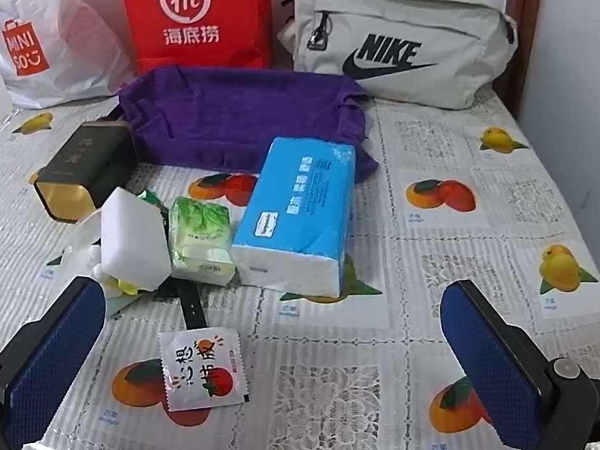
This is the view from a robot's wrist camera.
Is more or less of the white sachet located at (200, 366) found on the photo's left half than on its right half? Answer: more
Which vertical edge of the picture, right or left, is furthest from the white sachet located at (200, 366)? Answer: right
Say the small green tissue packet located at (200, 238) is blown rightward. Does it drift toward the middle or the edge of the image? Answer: the middle
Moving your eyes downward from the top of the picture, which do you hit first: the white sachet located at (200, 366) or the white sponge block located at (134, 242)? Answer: the white sponge block
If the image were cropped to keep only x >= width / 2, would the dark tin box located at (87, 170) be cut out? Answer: yes
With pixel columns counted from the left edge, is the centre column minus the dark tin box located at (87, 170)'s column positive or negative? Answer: positive
